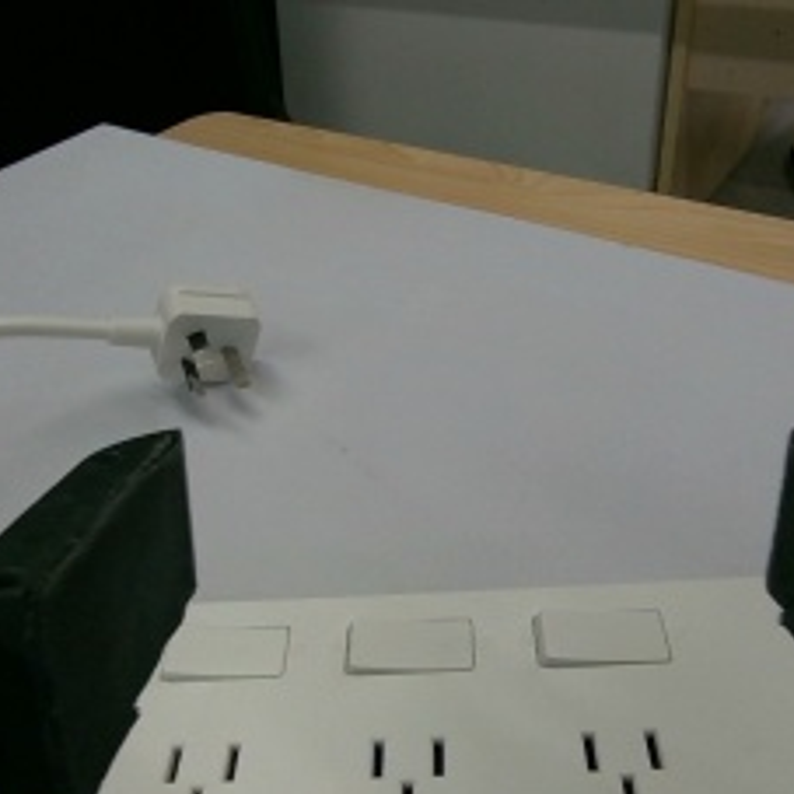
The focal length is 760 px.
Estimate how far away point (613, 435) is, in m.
0.258
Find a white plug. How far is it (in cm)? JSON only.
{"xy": [211, 323], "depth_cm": 27.7}
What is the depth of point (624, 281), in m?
0.328
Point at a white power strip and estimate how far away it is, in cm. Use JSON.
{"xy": [613, 708], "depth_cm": 16.0}
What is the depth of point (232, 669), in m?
0.176
